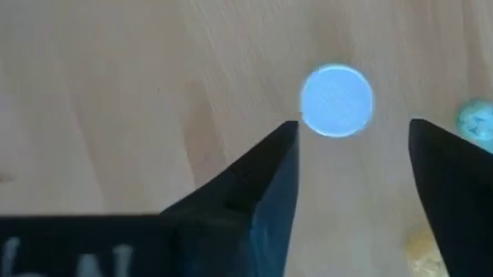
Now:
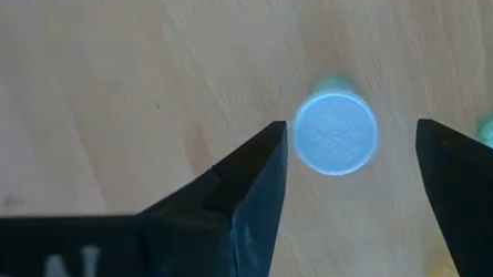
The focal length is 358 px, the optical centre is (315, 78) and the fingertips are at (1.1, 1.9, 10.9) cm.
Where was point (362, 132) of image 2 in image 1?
[361, 102]
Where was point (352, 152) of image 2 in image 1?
[352, 120]
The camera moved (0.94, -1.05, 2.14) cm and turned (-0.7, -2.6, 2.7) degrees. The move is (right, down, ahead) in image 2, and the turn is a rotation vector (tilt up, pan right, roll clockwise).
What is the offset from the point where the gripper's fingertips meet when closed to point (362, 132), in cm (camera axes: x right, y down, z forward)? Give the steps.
Match in image 1: (361, 102)
Lens distortion: small
Corrected for the turn = (361, 102) rotated by (0.7, 2.6, -2.7) degrees = (379, 95)
Shift in y = 95 − 132 = -37 px
Pixels from centre = 95 − 78 = 17 px
Depth = (focal length × move down − pixels from centre × move ahead) ÷ shift = (358 × (-1.05) − 17 × 2.14) ÷ (-37) = (-375.9 − 36.38) ÷ (-37) = -412.28 ÷ (-37) = 11.1 cm
Right of the camera = (x − centre x) × depth ÷ focal length = (362 − 315) × 11.1 ÷ 358 = 1.5 cm
Down from the camera = (y − centre y) × depth ÷ focal length = (132 − 78) × 11.1 ÷ 358 = 1.7 cm
From the fingertips = (right, down, depth) − fingertips = (1.5, 1.7, 11.1) − (1.1, 1.9, 10.9) = (0.4, -0.2, 0.2) cm
Between the fingers? yes
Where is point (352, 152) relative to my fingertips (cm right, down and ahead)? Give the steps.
Match in image 1: (352, 120)
Lens distortion: small
Corrected for the turn = (352, 120) rotated by (0.7, 2.6, -2.7) degrees = (370, 114)
Shift in y = 114 − 152 = -38 px
Pixels from centre = 114 − 78 = 36 px
Depth = (focal length × move down − pixels from centre × move ahead) ÷ shift = (358 × (-1.05) − 36 × 2.14) ÷ (-38) = (-375.9 − 77.04) ÷ (-38) = -452.94 ÷ (-38) = 11.9 cm
Right of the camera = (x − centre x) × depth ÷ focal length = (352 − 315) × 11.9 ÷ 358 = 1.2 cm
Down from the camera = (y − centre y) × depth ÷ focal length = (152 − 78) × 11.9 ÷ 358 = 2.5 cm
From the fingertips = (right, down, depth) − fingertips = (1.2, 2.5, 11.9) − (1.1, 1.9, 10.9) = (0.1, 0.6, 1.0) cm
Between the fingers? maybe
